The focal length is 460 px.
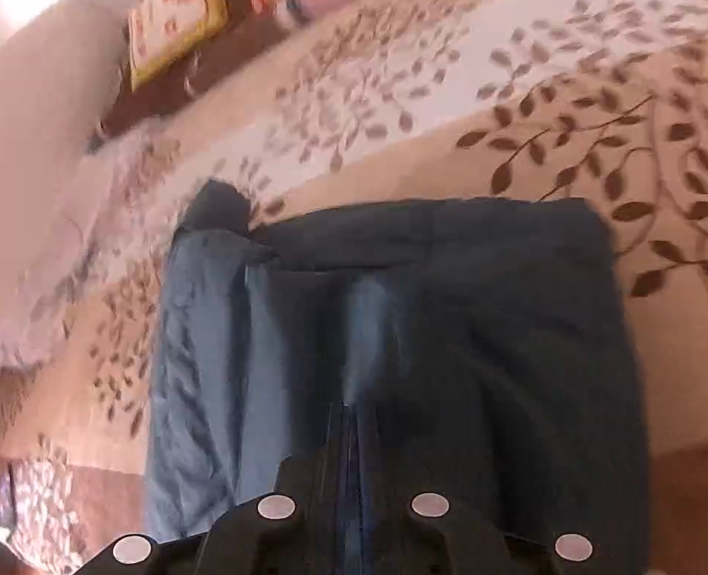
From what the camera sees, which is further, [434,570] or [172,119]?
[172,119]

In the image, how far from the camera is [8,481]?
0.62 m

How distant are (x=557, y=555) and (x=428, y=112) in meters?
0.44

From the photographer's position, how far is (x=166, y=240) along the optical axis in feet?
2.14

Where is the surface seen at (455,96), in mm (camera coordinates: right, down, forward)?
(103, -194, 430)

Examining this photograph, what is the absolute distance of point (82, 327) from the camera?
70.3cm

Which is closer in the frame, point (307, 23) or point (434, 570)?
point (434, 570)

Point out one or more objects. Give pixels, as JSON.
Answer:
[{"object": "jacket", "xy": [499, 339]}]

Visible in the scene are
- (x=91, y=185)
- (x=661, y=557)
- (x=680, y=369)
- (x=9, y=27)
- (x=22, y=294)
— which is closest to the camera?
(x=661, y=557)

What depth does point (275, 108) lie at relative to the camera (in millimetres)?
679

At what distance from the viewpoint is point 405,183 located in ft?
1.33

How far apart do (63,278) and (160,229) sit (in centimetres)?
31.2

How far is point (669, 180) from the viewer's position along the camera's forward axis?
10.06 inches

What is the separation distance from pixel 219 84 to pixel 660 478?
108.6 centimetres

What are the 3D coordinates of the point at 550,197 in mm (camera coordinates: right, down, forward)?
(142, -66, 307)

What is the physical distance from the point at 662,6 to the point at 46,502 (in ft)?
3.28

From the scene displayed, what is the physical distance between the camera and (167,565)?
0.211 feet

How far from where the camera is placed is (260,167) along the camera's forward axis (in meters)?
0.59
